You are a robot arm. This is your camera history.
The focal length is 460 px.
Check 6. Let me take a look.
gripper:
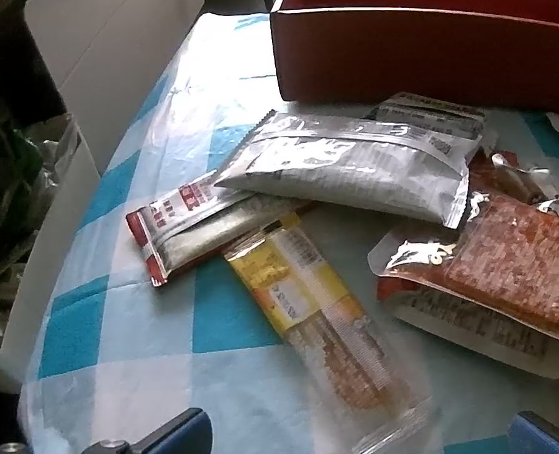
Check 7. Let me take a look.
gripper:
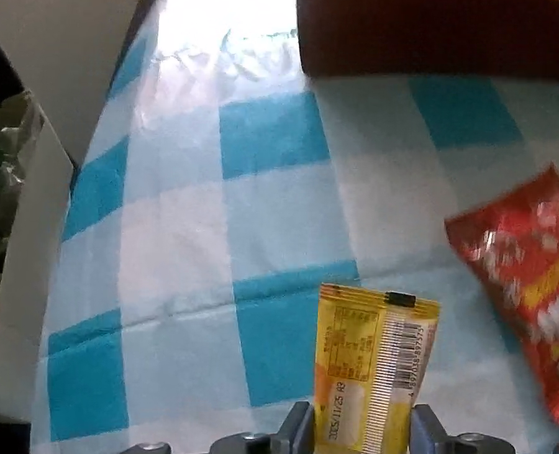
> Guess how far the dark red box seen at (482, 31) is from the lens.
It's 23.1 cm away.
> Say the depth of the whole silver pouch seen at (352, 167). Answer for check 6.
22.3 cm from the camera.
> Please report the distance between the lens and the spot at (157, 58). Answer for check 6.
Roughly 68.1 cm from the viewpoint.
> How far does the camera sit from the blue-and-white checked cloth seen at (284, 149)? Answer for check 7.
24.0 cm, roughly.
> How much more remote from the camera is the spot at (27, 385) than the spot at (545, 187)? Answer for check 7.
Something like 9.6 cm.
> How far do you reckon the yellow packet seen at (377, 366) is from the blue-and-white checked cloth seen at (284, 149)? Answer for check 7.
Looks like 14.1 cm.
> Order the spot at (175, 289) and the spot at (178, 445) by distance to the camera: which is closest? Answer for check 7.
The spot at (178, 445) is in front.
